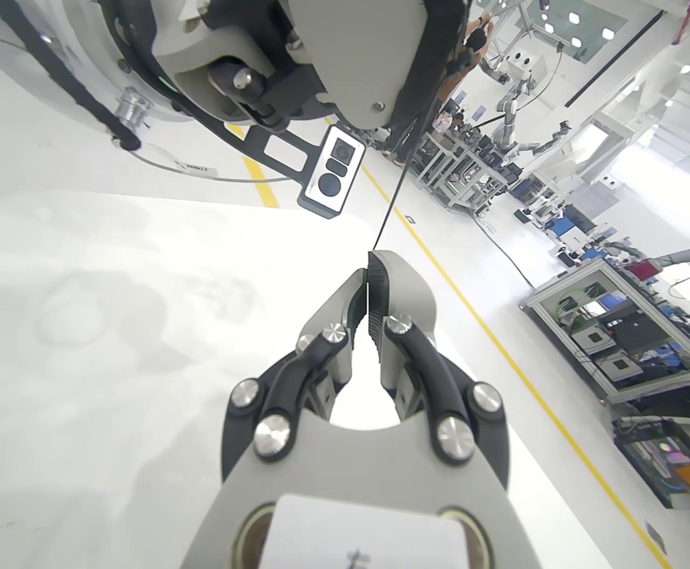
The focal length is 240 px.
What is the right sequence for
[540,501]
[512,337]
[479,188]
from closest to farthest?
1. [540,501]
2. [512,337]
3. [479,188]

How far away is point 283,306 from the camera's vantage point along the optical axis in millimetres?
373

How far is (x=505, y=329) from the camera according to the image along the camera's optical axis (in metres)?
2.338

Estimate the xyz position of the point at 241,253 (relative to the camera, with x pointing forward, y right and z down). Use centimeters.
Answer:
(39.0, -20.2, -2.1)

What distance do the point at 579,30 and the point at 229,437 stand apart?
22.947 feet

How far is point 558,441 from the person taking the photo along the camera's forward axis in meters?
1.712

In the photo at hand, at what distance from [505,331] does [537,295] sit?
2.936 ft

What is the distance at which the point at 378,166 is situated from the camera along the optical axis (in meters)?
3.269

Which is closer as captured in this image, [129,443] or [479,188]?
[129,443]

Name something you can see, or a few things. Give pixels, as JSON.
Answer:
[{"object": "zip tie", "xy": [390, 207]}]

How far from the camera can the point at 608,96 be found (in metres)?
4.132

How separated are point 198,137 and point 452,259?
2437 millimetres

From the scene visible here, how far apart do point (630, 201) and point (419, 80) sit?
6752 mm

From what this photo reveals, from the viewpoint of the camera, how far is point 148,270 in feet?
0.970

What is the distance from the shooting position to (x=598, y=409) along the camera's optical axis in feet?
7.836

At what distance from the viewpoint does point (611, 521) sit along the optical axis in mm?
1501

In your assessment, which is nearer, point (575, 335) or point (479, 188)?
point (575, 335)

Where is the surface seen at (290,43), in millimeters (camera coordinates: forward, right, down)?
(83, -26, -77)
